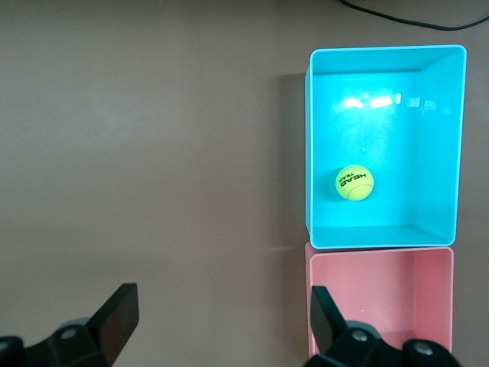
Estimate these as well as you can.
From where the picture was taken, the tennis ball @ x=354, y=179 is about 52 cm away.
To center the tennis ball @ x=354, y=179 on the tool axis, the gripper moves 20 cm right and 3 cm up.
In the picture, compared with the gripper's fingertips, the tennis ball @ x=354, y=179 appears higher.
